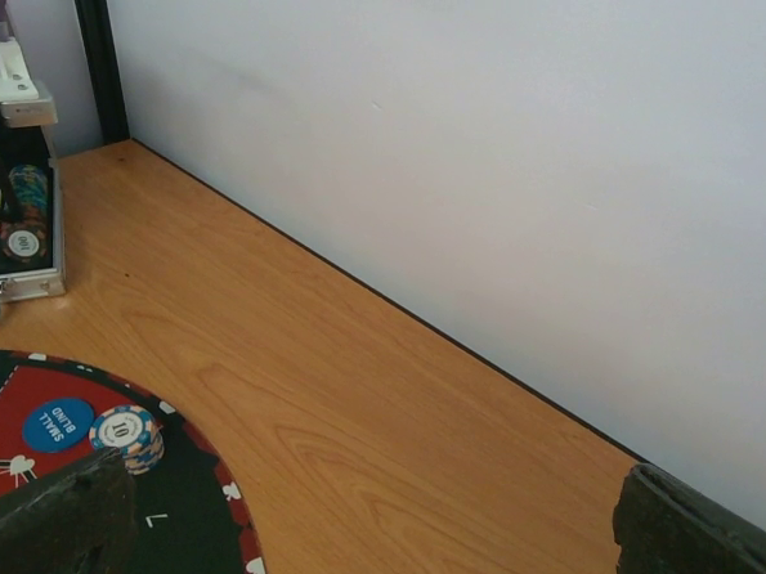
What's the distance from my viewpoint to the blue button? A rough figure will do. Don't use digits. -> thirty-nine centimetres
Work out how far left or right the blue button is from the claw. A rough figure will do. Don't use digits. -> left twenty-five centimetres
